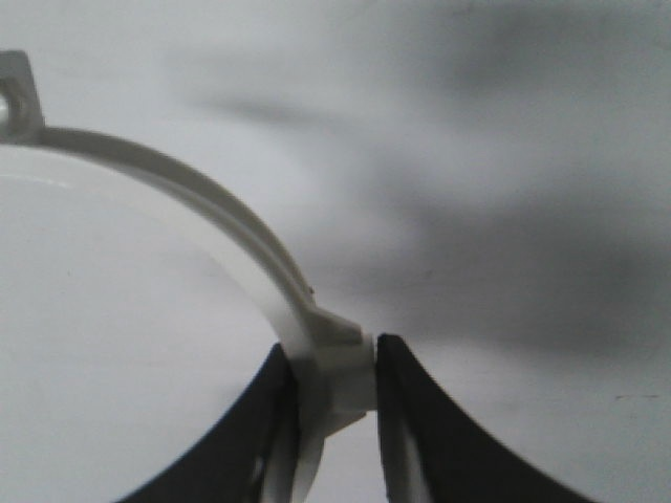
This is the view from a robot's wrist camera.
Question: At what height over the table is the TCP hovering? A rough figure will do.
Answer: 8 centimeters

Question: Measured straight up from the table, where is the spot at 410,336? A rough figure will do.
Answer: 0 centimeters

